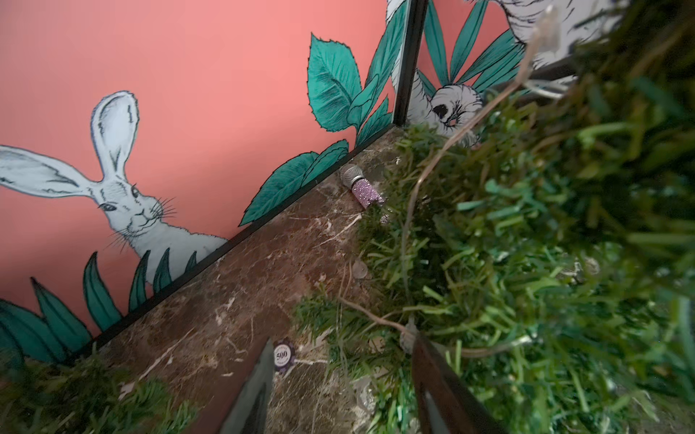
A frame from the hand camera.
How does the arm need to move the fingertips, in the gripper frame, to reach the purple poker chip? Answer in centimetres. Answer in JSON. Count right and down and forward as positive. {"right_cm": -8.6, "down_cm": 24.9, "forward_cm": 17.5}
